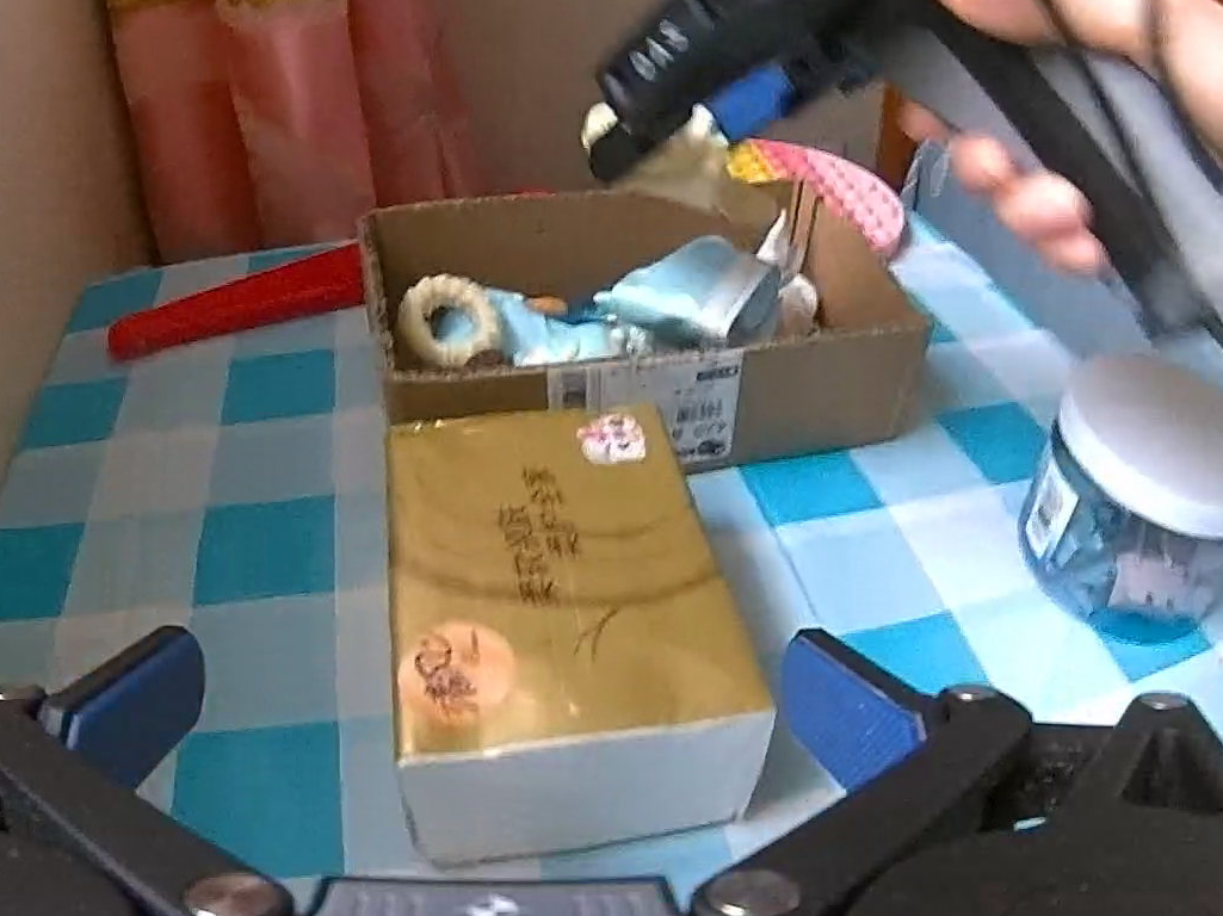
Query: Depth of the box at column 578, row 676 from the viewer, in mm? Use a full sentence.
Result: From the viewpoint of this photo, the box at column 578, row 676 is 211 mm away.
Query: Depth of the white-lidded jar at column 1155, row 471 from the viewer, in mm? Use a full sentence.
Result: From the viewpoint of this photo, the white-lidded jar at column 1155, row 471 is 241 mm away.
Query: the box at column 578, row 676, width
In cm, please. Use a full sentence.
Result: A grasp on the box at column 578, row 676 requires a jaw opening of about 9.0 cm.
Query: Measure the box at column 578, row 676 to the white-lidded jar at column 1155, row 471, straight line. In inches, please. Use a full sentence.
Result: In the real scene, the box at column 578, row 676 and the white-lidded jar at column 1155, row 471 are separated by 8.3 in, point to point.
